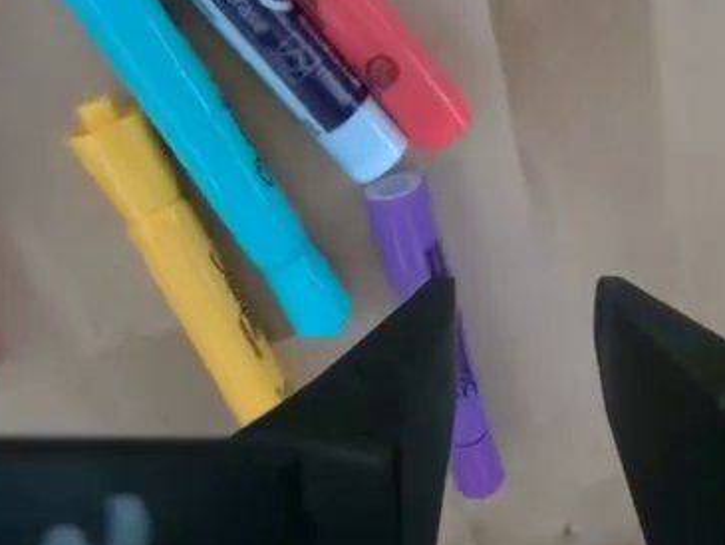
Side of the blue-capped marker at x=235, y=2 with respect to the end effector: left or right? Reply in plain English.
With respect to the fingers, the blue-capped marker at x=235, y=2 is located on the left.

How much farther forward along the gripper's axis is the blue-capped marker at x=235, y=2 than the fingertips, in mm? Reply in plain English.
In the gripper's forward direction, the gap from the tips to the blue-capped marker at x=235, y=2 measures 46 millimetres.

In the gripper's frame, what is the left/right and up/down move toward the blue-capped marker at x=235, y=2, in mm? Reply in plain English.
In the tool frame, pointing the fingers straight at the blue-capped marker at x=235, y=2 calls for a shift of 58 millimetres to the left and 50 millimetres up.

